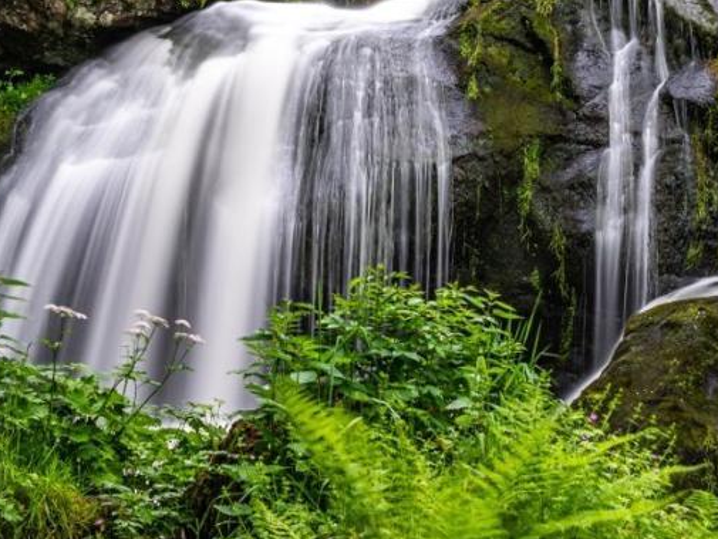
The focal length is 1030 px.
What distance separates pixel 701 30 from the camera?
34.0 feet

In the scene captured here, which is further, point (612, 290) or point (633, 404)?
point (612, 290)

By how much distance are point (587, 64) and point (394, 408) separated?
693cm

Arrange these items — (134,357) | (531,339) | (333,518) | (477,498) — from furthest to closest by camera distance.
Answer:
(531,339)
(134,357)
(333,518)
(477,498)

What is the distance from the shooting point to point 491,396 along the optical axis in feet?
15.6

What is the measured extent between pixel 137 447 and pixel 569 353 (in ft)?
18.5

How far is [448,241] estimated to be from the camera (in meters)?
9.76

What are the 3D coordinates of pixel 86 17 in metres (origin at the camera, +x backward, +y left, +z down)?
(-11.96, 3.22, -2.98)

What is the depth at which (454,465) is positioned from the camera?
322 centimetres

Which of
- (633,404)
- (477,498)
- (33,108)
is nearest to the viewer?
(477,498)

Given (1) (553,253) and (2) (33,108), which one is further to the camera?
(2) (33,108)

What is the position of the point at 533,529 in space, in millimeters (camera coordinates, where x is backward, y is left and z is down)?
(-2505, -411, 601)

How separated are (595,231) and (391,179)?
78.0 inches

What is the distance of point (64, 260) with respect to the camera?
10.1m

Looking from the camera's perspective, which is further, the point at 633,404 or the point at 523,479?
the point at 633,404

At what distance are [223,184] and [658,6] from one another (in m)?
4.83

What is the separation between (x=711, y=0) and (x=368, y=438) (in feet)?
30.4

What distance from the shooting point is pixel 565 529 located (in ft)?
8.55

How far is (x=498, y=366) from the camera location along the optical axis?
4571 millimetres

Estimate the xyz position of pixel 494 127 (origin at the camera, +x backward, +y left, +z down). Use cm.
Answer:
(-993, -131, -139)

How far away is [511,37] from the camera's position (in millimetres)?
10326

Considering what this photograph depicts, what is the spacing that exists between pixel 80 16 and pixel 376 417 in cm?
923

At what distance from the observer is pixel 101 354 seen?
9361 millimetres
